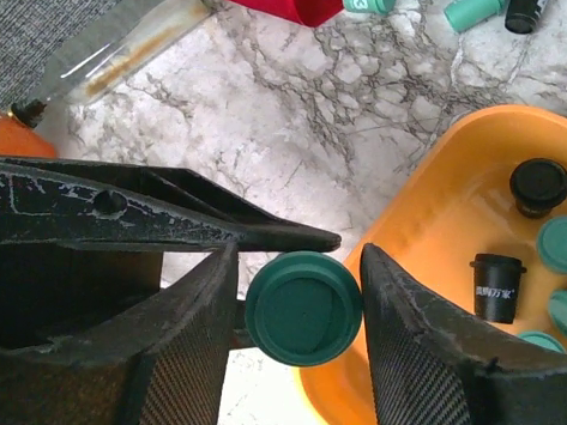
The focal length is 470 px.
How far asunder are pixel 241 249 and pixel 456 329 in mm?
88

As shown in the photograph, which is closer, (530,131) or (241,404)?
(530,131)

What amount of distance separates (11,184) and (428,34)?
389 mm

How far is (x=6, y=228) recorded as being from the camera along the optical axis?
0.126m

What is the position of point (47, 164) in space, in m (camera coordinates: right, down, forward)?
(-0.073, -0.015, 0.147)

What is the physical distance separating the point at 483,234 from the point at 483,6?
0.635 ft

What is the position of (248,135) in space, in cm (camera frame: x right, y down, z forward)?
(-3.3, -7.4, 45.7)

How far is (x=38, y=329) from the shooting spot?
14.8cm

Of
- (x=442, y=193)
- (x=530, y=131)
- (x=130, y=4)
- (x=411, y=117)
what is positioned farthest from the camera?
(x=130, y=4)

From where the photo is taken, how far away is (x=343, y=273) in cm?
14.1

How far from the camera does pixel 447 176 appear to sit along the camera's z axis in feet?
1.100

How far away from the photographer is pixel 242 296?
403 mm

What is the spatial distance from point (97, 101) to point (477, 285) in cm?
46.9

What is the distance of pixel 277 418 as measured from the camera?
35.6 centimetres

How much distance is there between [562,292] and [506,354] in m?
0.261

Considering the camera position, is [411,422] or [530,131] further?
[530,131]

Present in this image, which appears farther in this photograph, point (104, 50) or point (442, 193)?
point (104, 50)

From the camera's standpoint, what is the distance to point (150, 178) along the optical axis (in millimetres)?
182

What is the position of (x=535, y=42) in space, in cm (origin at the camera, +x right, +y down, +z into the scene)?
(21.0, -14.2, 37.7)

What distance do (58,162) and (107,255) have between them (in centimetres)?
4.2

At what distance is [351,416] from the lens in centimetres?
31.4

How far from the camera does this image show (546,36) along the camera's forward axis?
1.230 feet

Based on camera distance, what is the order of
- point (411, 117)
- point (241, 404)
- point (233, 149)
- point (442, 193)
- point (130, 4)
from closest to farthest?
point (442, 193) < point (241, 404) < point (411, 117) < point (233, 149) < point (130, 4)
